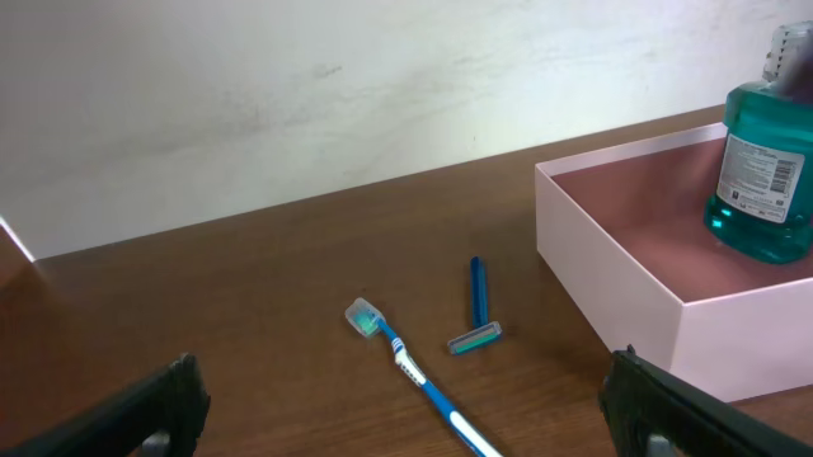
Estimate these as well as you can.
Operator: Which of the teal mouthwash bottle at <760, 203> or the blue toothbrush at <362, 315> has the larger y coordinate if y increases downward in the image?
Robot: the blue toothbrush
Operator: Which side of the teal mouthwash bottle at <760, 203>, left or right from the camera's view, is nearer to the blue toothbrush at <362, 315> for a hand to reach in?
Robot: left
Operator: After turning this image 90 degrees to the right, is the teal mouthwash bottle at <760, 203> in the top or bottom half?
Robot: bottom
